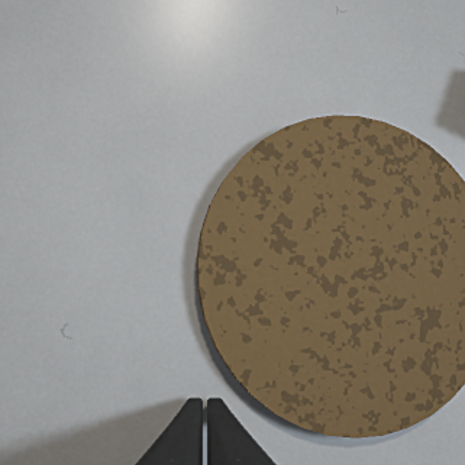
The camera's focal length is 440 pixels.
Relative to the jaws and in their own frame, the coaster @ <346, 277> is 1.6 inches right, 1.2 inches up and 0.7 inches forward.
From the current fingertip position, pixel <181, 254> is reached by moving 0.2 inches left, 1.5 inches up and 0.6 inches forward.
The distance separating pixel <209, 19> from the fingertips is 4.3 inches.
